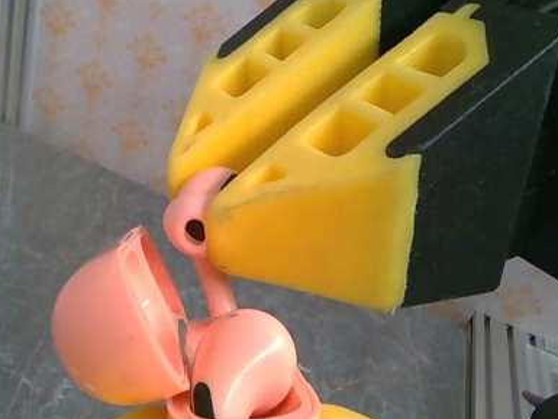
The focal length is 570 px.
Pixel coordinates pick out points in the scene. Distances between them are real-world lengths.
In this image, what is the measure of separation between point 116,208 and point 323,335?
11.75 inches

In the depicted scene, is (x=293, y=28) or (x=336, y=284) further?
(x=293, y=28)

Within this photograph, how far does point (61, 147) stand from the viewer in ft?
2.80

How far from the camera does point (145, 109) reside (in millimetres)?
789

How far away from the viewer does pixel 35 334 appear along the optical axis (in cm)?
48.2

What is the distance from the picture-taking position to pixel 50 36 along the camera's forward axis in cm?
79.0

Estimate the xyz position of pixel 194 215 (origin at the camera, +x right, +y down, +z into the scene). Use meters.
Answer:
(-0.016, 0.001, 0.105)

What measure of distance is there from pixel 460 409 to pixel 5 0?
2.488ft

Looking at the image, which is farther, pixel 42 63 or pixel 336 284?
pixel 42 63

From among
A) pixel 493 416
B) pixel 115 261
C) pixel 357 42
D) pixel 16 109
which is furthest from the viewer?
pixel 16 109

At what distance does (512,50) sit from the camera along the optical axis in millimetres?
100

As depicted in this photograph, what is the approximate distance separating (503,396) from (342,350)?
0.595 ft

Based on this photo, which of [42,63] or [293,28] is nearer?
[293,28]

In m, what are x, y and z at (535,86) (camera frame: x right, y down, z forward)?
(0.044, -0.021, 0.101)

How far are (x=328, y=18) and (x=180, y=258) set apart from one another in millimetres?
538

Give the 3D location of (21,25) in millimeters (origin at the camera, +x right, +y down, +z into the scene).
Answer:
(-358, -256, 772)

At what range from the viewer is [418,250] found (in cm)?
10.6

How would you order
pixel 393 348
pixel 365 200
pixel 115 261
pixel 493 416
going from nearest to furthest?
pixel 115 261 < pixel 365 200 < pixel 493 416 < pixel 393 348

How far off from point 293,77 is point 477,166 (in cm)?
4.2

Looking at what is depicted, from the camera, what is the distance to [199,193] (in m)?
0.11

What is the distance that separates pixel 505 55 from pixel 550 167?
0.04 meters

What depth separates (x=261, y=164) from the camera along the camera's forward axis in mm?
104

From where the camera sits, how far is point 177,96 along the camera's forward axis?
30.19 inches
